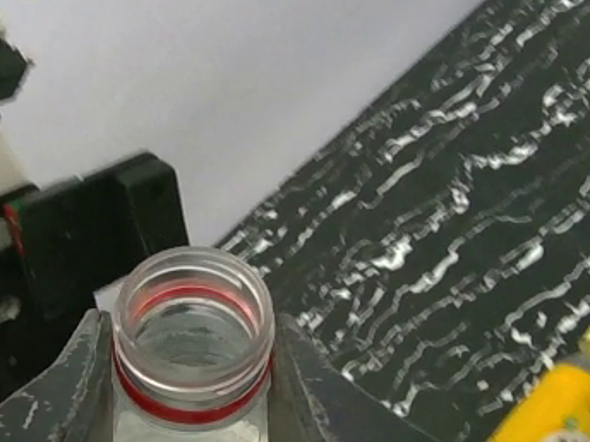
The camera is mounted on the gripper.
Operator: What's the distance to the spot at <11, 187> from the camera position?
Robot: 23.2 cm
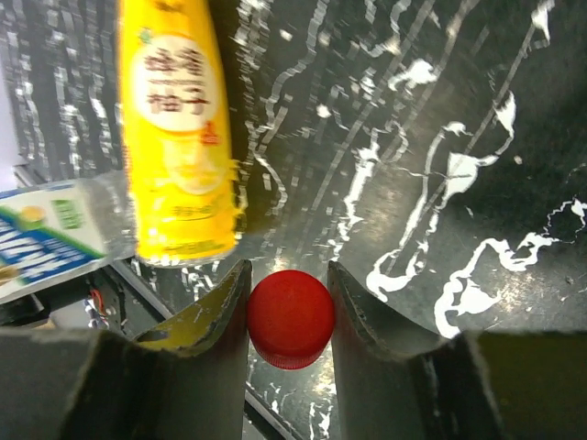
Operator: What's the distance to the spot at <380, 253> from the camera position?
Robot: 20.0 cm
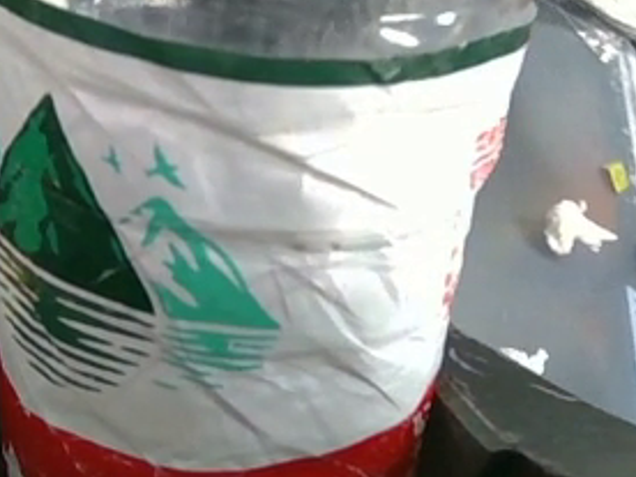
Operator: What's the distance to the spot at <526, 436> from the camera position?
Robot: 8.4 cm
